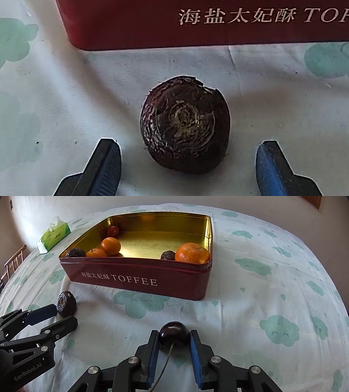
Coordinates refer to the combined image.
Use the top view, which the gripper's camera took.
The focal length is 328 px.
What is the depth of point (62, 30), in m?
0.17
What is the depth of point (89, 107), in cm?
14.1
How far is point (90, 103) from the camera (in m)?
0.14
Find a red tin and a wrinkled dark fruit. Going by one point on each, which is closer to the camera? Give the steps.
Red tin: pixel (255, 11), depth: about 15.0 cm
Wrinkled dark fruit: pixel (186, 125), depth: about 11.6 cm
Compare the depths: 11.6 < 15.0
Answer: wrinkled dark fruit
